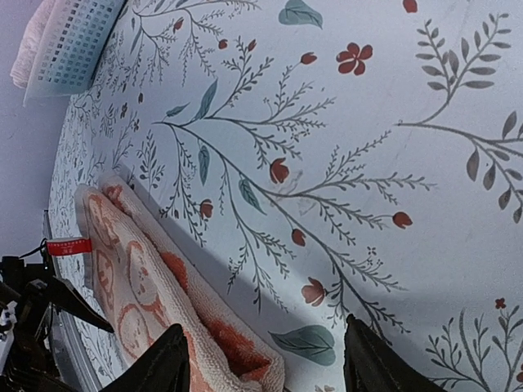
(1) Report fingertip-to-towel at pixel (148, 287) range. Roughly is fine. Don't use digits.
Solution: Eleven centimetres
(2) Would the hand remain short of the white basket at pixel (78, 28) following a 15 centimetres forward move along its axis?
Solution: Yes
(3) Relative to the gripper's current aim, how far over and up or down is the white basket at pixel (78, 28)? Roughly is fine. Don't use digits.
Solution: Left twenty-six centimetres, up eighteen centimetres
